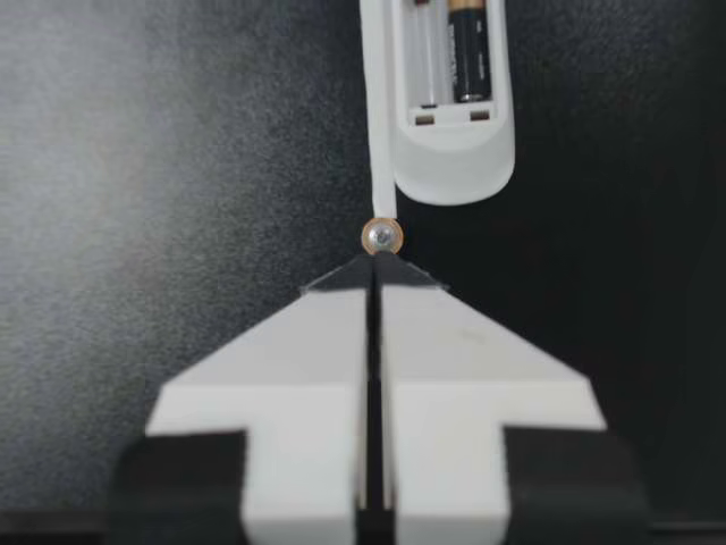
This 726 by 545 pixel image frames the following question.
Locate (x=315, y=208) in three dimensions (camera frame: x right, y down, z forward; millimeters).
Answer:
(-17, -30, 287)

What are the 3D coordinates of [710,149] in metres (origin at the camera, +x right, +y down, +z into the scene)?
(0.135, -0.052, 0.278)

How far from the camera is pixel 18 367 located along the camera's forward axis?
0.968ft

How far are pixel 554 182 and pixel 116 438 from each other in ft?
0.666

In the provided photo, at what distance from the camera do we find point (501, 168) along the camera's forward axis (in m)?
0.268

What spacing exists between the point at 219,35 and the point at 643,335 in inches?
8.05

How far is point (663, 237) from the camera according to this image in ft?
0.915

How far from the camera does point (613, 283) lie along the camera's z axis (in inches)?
11.03

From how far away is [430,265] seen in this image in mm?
285

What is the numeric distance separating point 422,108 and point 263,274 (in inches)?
3.52

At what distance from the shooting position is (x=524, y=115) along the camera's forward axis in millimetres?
281

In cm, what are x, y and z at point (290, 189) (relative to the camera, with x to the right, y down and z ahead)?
(-2.7, -3.7, 28.7)

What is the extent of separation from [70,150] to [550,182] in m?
0.192

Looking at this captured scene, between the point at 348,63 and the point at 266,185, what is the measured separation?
0.058m

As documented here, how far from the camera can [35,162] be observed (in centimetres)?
29.3

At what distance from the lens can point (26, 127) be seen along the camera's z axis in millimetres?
293

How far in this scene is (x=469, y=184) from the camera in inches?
10.59

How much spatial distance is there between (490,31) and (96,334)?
0.193 metres
